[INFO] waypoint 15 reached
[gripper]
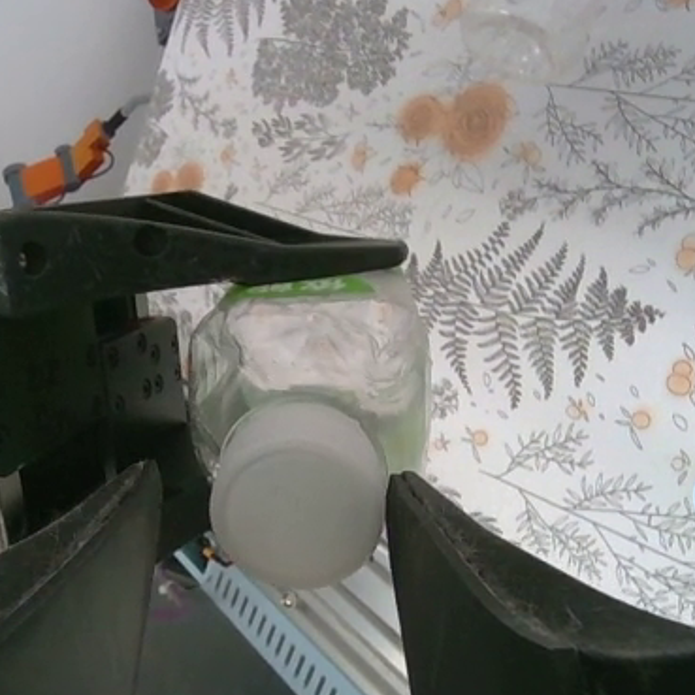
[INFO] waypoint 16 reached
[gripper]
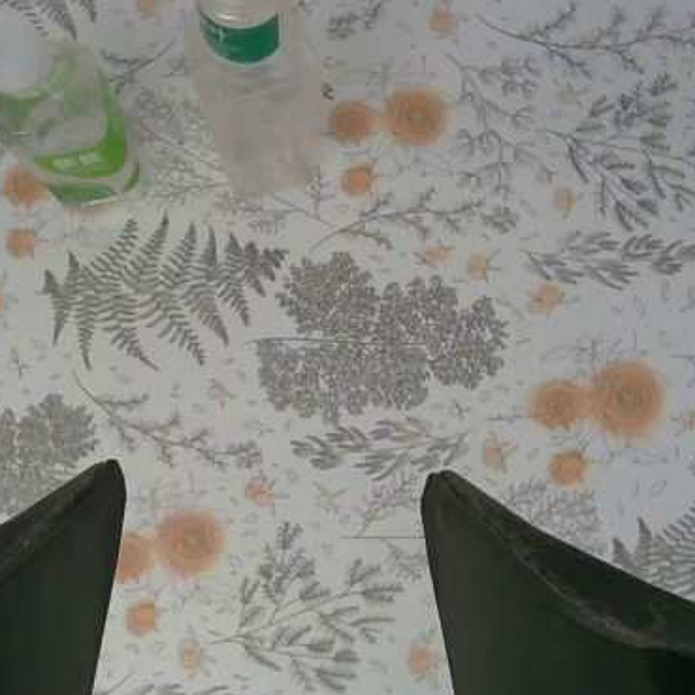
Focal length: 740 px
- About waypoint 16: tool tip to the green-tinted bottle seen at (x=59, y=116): 27.9 cm
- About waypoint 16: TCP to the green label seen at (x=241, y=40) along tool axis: 22.9 cm
